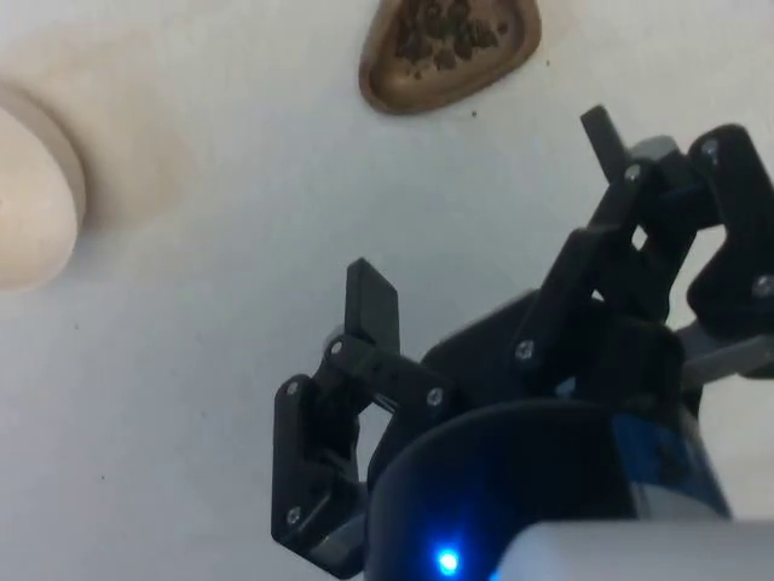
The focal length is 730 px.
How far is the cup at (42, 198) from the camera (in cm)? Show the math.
Actual size ≈ 9.4 cm
Edge pixels: (42, 110), (42, 283)
Size in pixels = 283 − 110 = 173 px
Depth = focal length × actual size ÷ size in pixels = 730 × 9.4 ÷ 173 = 39.7 cm
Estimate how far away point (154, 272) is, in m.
0.474
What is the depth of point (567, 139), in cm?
40.7
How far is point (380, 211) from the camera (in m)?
0.438
